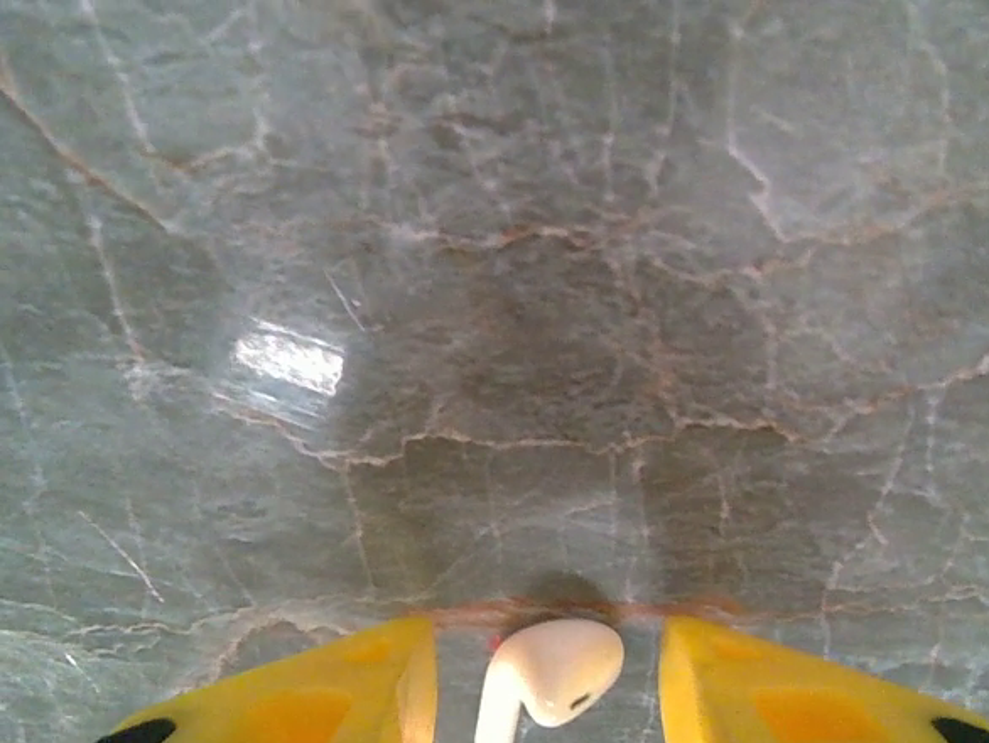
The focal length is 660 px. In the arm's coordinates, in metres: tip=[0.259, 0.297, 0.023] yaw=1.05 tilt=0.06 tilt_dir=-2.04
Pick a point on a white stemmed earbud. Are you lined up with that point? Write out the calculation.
White stemmed earbud: pixel (557, 666)
Spot straight below the gripper: (549, 643)
Gap right in the picture ≈ 0.001 m
Gap up in the picture ≈ -0.003 m
Picture right, in the arm's axes = (cos(yaw), sin(yaw)) = (cos(1.05), sin(1.05)) = (0.498, 0.867)
Picture up, in the arm's axes = (-sin(yaw), cos(yaw)) = (-0.867, 0.498)
Move = gap right × picture right + gap up × picture up = 0.001 × (0.498, 0.867) + (-0.003) × (-0.867, 0.498) = (0.003, -0.001) m
New position = tip + move = (0.259, 0.297) + (0.003, -0.001) = (0.262, 0.296) m
Length of the move = √(0.003² + (-0.001)²) = 0.003 m
Lined up (within 0.02 m)? 0.003 < 0.02, so yes
